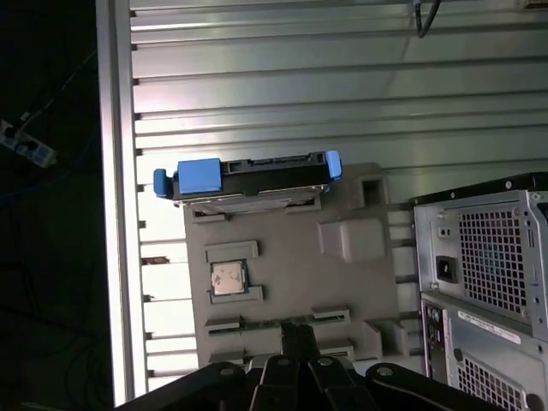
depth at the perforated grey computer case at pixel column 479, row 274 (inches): 11.0
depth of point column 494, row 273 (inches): 10.3
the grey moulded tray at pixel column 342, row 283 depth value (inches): 14.2
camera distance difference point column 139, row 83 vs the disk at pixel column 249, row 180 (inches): 6.2
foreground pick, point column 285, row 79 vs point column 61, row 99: point column 285, row 79
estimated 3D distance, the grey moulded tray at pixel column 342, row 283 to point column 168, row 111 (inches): 10.5
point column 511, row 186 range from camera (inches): 8.6
